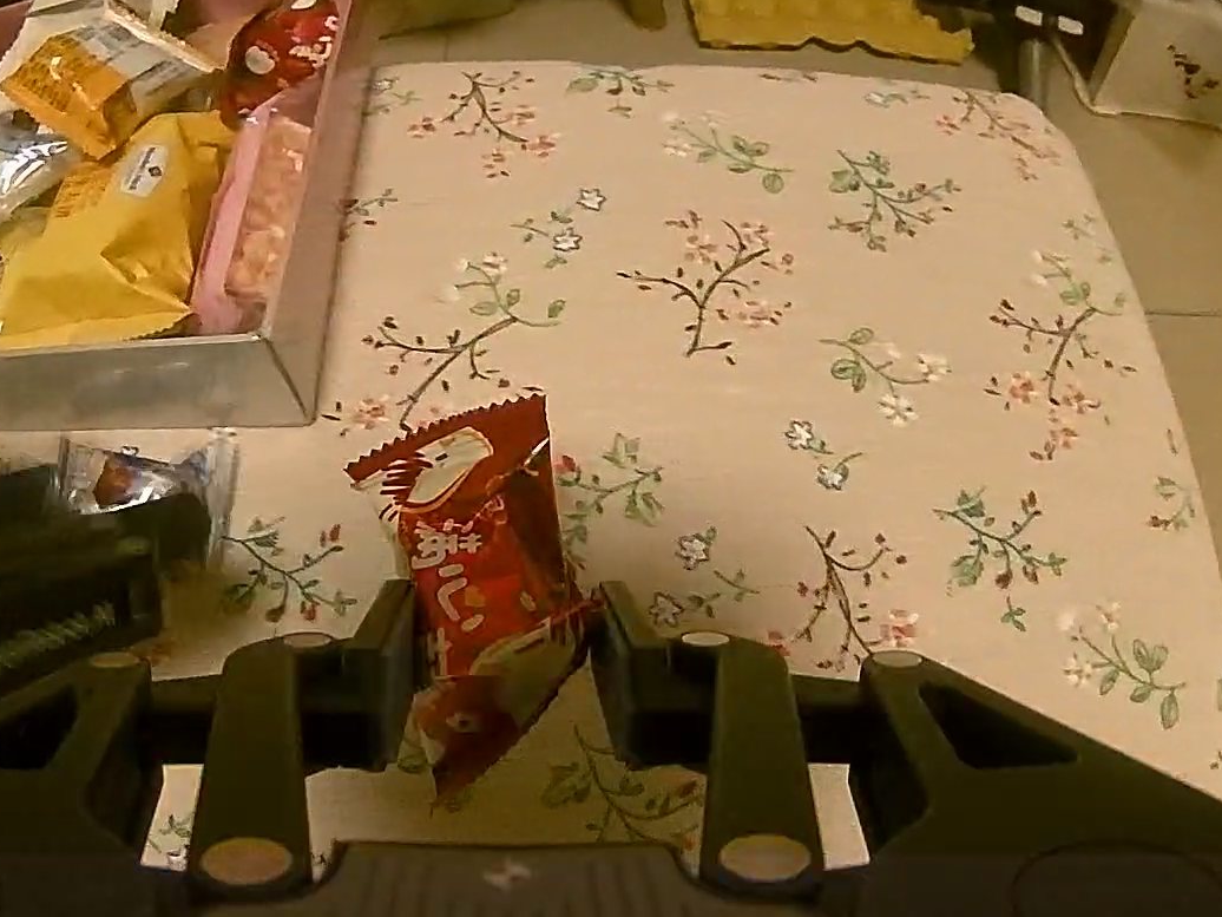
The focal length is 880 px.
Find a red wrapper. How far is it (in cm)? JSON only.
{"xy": [467, 491], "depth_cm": 14.5}
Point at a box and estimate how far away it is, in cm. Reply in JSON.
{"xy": [218, 379], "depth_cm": 23.4}
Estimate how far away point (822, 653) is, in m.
0.211
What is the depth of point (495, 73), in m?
0.326
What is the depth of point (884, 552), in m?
0.223
